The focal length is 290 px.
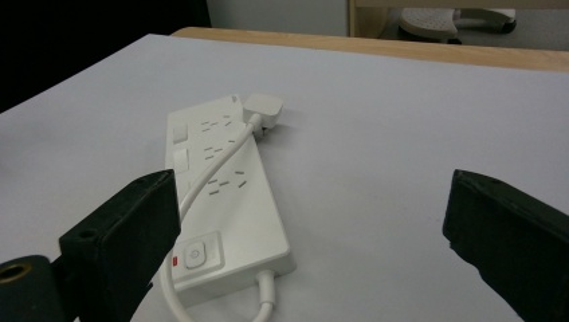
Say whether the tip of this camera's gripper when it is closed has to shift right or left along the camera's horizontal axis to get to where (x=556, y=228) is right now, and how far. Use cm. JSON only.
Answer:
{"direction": "right", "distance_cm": 4.7}

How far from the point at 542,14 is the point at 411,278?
87.53 inches

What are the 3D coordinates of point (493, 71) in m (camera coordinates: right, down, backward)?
(0.239, -0.102, -0.331)

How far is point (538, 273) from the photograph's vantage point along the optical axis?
2.48 inches

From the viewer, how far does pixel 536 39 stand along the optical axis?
147.7 cm

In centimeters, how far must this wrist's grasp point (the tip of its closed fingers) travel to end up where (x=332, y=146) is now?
17.7

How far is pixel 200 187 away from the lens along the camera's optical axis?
0.644 feet

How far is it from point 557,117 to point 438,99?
100 mm

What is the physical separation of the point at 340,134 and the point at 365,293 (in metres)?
0.16

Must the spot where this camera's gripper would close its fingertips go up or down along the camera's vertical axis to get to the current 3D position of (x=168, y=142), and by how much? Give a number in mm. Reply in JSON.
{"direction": "up", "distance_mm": 24}

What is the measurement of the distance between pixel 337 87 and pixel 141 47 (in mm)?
436

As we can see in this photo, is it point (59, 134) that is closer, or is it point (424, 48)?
point (59, 134)

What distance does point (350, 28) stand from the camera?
4.658 feet

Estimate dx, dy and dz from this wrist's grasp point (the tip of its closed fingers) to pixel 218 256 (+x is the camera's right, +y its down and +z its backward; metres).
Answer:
(-0.051, 0.055, -0.075)

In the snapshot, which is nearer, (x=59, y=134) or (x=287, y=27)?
(x=59, y=134)

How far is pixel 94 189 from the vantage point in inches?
11.52

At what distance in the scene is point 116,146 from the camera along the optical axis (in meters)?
0.34

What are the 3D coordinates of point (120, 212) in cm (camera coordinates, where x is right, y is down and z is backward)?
(-3.7, 1.2, -6.6)

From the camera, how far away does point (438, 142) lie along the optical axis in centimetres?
26.5

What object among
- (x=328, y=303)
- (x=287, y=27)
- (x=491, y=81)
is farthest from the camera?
(x=287, y=27)

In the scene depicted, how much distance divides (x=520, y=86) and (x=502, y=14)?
1780 mm

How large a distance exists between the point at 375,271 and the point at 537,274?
136 millimetres

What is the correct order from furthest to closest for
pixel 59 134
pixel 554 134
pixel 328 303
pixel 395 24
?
1. pixel 395 24
2. pixel 59 134
3. pixel 554 134
4. pixel 328 303

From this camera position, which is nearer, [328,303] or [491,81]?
[328,303]

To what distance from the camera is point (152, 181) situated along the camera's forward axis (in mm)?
81

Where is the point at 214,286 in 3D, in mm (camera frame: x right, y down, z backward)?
(-44, 80, -184)

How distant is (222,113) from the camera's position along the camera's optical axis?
312 millimetres
